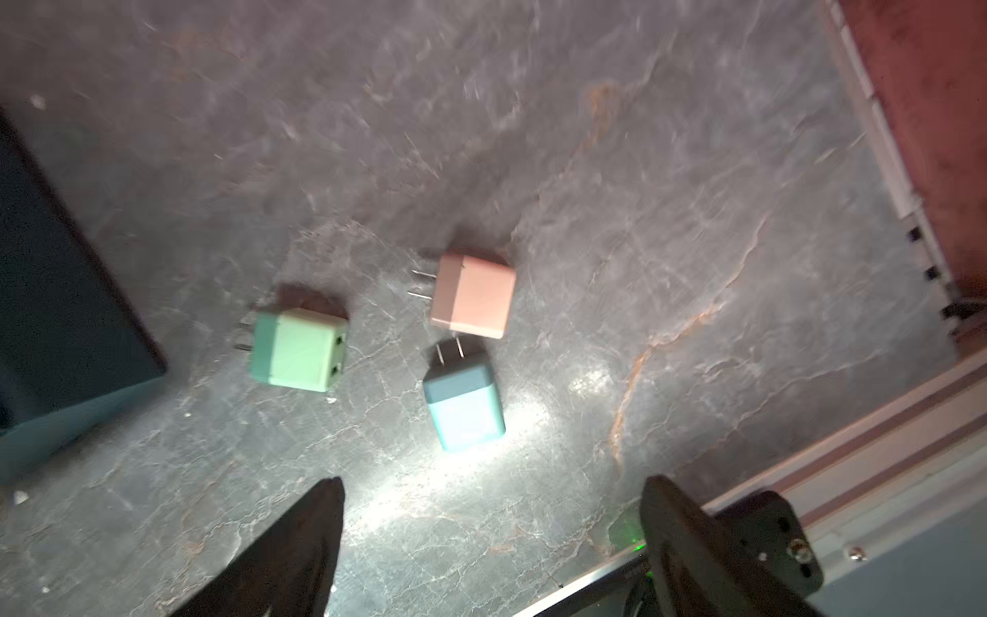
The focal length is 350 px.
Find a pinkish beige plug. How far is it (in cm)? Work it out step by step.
Pixel: (474, 284)
Edge pixels: (435, 288), (510, 303)
Span in the image = sqrt((510 - 435)^2 + (303 - 288)^2) = 76 px
Physical span ≈ 4.4 cm
Distance = focal length * physical span / span in the image = 350 * 4.4 / 76 = 20.3 cm
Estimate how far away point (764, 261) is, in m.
0.228
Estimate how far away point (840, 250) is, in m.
0.228
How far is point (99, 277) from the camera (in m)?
0.218
